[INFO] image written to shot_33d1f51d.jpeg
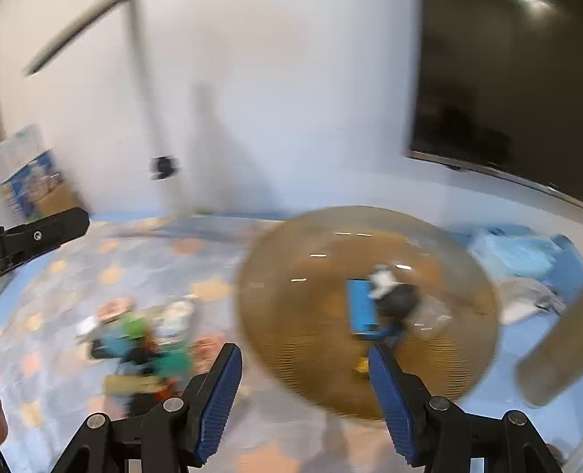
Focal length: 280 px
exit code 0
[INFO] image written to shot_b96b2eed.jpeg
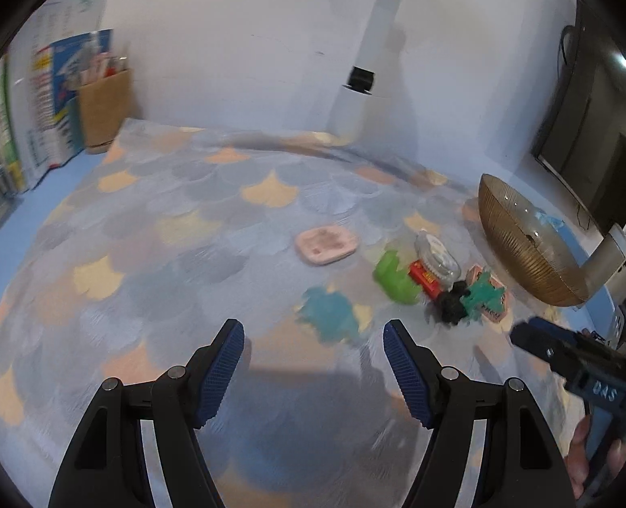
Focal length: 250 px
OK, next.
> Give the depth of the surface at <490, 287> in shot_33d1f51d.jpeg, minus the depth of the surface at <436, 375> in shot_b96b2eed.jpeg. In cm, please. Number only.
16.8
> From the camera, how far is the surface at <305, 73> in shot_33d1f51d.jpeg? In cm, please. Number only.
34.3
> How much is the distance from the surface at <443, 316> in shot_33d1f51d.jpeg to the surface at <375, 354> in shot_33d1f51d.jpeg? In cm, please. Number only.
20.5
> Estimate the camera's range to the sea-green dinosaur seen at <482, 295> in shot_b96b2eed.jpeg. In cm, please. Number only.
18.9
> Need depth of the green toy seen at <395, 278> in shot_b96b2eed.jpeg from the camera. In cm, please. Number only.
19.5
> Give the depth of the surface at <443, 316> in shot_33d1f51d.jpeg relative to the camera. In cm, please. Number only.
25.4
